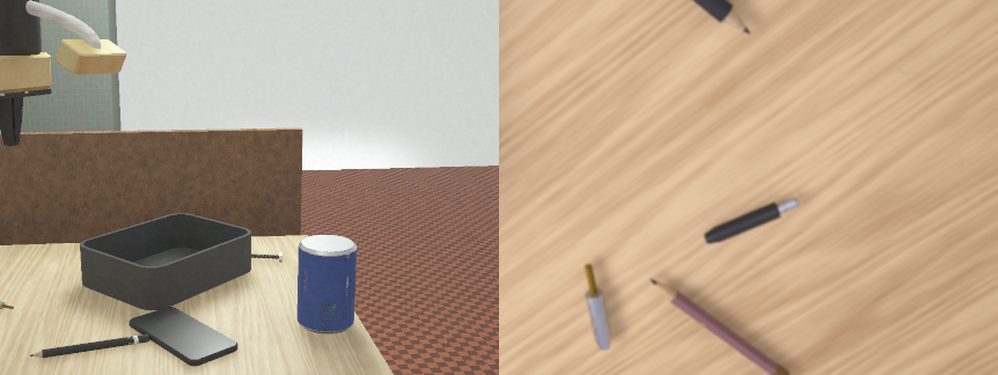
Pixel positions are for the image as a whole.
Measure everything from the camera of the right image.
1. From where this photo was taken, how far away is the spot at pixel (901, 244)?
a. 22cm b. 40cm
b
2. Estimate the camera's range to the plug at (749, 220).
a. 38cm b. 26cm
a
3. distance camera the spot at pixel (749, 217)
a. 38cm b. 21cm
a
4. what's the real distance the plug at (749, 220) to the pencil at (723, 332)
a. 23cm b. 7cm c. 13cm
b
5. how far away is the spot at pixel (853, 202) from the spot at pixel (883, 220)
Report lengths in cm.
2cm
6. How far is the pencil at (723, 332) from where the picture was taken?
a. 41cm b. 25cm c. 67cm
a
7. For this image, determine the depth of the spot at pixel (904, 172).
a. 20cm b. 11cm c. 38cm
c
8. distance camera the spot at pixel (898, 301)
a. 15cm b. 71cm c. 42cm d. 25cm
c
